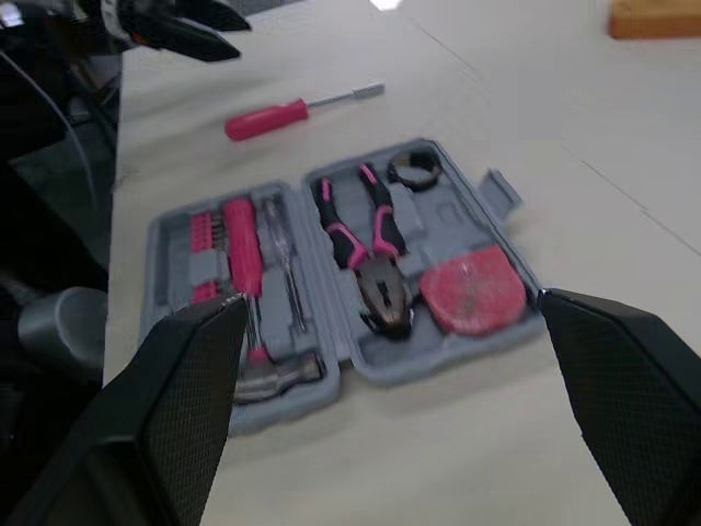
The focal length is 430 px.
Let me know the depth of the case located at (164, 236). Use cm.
The case located at (164, 236) sits 34.5 centimetres from the camera.
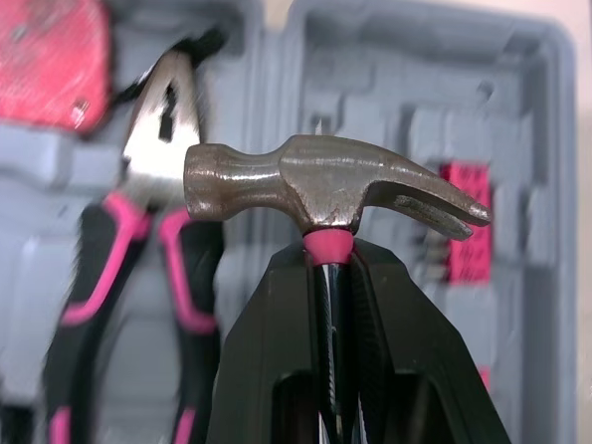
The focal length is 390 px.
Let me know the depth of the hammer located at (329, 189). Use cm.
The hammer located at (329, 189) sits 9.5 centimetres from the camera.
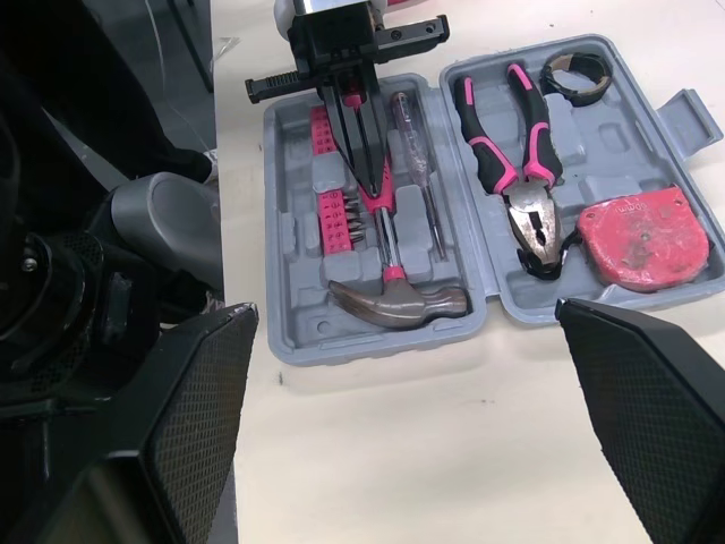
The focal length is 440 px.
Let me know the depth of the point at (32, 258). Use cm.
The point at (32, 258) sits 26.5 centimetres from the camera.
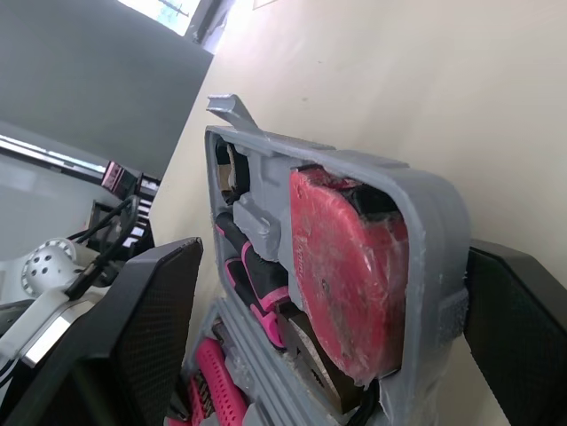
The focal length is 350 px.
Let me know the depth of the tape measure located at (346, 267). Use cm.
The tape measure located at (346, 267) sits 8.4 centimetres from the camera.
